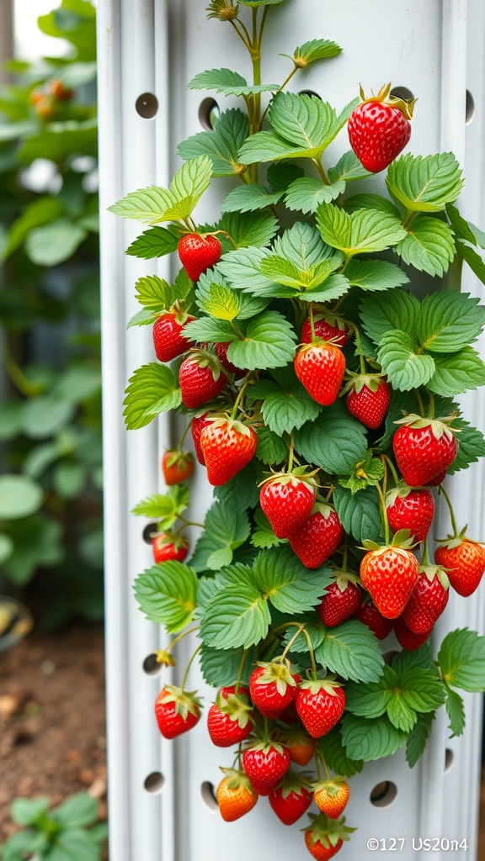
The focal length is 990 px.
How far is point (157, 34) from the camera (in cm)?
52.4
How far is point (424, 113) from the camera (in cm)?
51.3
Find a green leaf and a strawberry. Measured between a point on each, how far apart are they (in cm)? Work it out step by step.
Green leaf: at (358, 229), depth ≈ 47.5 cm
Strawberry: at (380, 129), depth ≈ 45.5 cm
Gap in the image plane ≈ 4.2 cm
Depth gap = 47.5 - 45.5 = 2.0 cm
Total distance = √(gap in the image plane² + depth gap²) = √(4.2² + 2.0²) = 4.7 cm
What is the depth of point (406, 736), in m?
0.514
